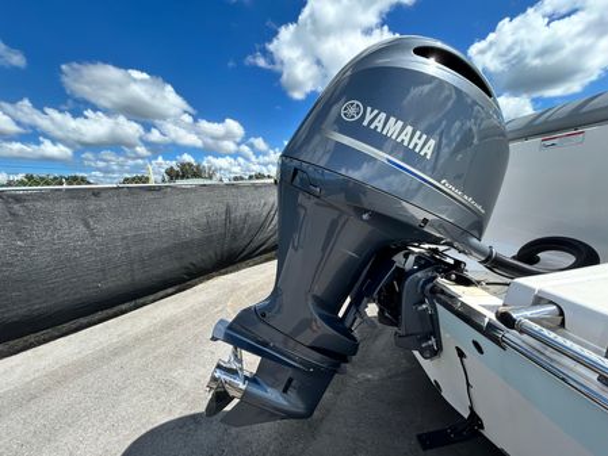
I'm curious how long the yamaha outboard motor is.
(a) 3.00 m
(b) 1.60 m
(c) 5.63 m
b

